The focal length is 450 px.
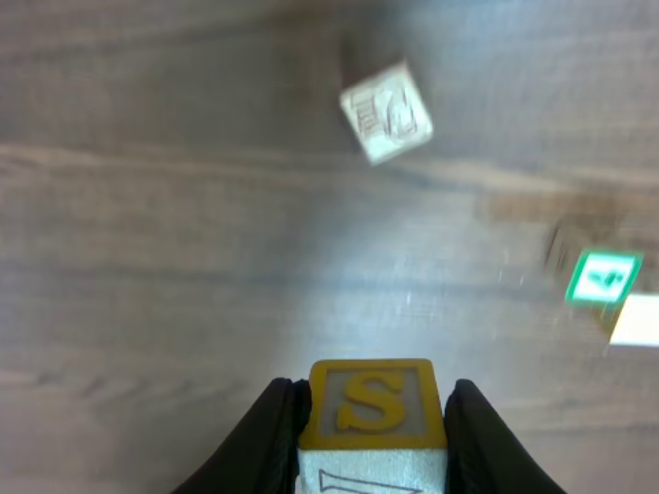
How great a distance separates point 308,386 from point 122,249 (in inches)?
7.78

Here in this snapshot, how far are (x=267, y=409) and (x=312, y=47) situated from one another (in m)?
0.166

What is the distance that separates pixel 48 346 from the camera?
30.3 cm

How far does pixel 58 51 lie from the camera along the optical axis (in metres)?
0.211

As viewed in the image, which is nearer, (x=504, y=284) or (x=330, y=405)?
(x=330, y=405)

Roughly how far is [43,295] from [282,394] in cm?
25.7

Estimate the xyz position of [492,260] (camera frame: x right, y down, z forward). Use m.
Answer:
(0.090, 0.007, 0.239)

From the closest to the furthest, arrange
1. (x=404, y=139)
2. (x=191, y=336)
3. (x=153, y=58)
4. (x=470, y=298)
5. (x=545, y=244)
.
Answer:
1. (x=404, y=139)
2. (x=153, y=58)
3. (x=545, y=244)
4. (x=470, y=298)
5. (x=191, y=336)

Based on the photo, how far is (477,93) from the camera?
19.9cm

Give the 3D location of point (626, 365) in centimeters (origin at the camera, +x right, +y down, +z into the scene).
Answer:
(18.7, 7.5, 26.6)

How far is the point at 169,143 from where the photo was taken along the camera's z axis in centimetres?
22.6

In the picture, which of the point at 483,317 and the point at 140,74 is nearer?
the point at 140,74

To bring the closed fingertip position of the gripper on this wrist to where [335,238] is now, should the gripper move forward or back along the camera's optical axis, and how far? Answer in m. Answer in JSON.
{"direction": "forward", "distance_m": 0.148}

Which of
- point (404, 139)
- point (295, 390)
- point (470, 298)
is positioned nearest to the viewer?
point (295, 390)

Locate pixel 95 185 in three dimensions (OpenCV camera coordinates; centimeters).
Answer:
(-12.2, -3.2, 24.2)

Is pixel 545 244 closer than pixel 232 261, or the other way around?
pixel 545 244

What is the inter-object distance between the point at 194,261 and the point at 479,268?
0.528 ft

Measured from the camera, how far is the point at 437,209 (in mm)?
228

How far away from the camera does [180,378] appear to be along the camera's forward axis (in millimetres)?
307

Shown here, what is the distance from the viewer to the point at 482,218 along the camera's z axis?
0.228m

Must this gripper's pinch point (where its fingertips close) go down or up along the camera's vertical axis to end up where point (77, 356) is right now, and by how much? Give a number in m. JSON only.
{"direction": "down", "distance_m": 0.038}

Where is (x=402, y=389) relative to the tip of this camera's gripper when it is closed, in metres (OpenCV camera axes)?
(0.011, -0.002, 0.004)

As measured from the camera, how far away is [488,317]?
258mm

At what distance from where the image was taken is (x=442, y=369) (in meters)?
0.281

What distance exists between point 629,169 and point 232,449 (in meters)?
0.225

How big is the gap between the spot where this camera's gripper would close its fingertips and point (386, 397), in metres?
0.007

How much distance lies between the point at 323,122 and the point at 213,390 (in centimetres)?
19.9
